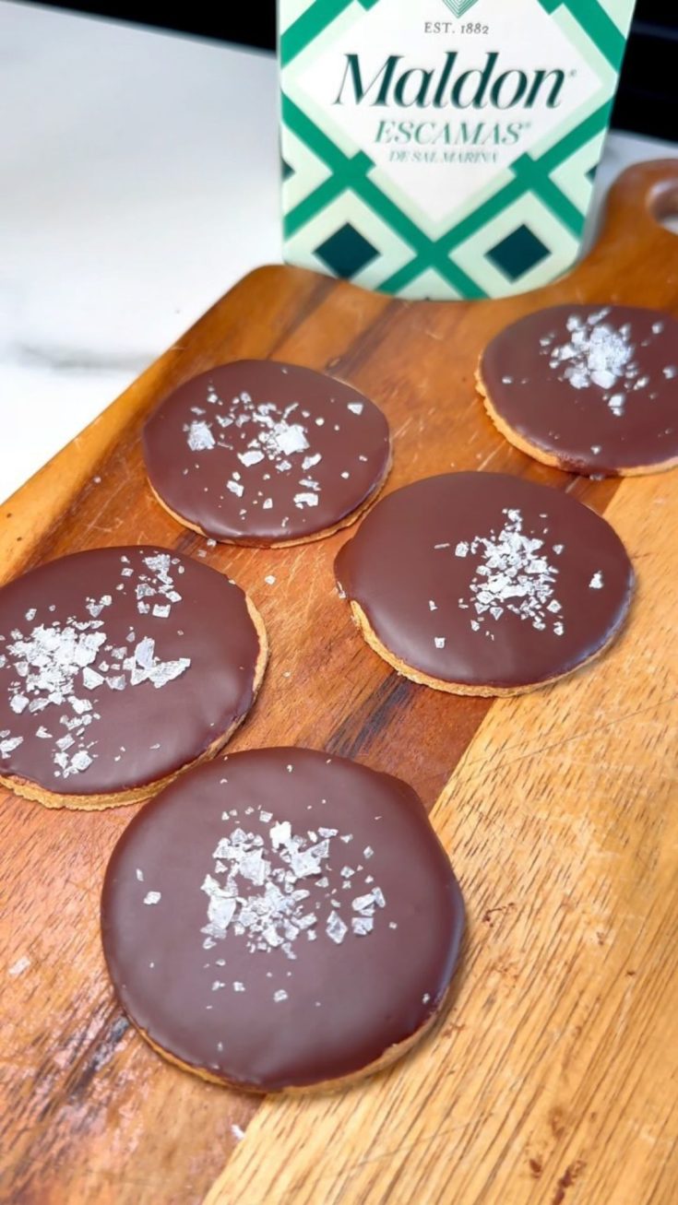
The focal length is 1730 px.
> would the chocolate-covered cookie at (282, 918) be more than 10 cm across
No.
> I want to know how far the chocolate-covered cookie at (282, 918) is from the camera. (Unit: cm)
I'd estimate 32.7 cm.
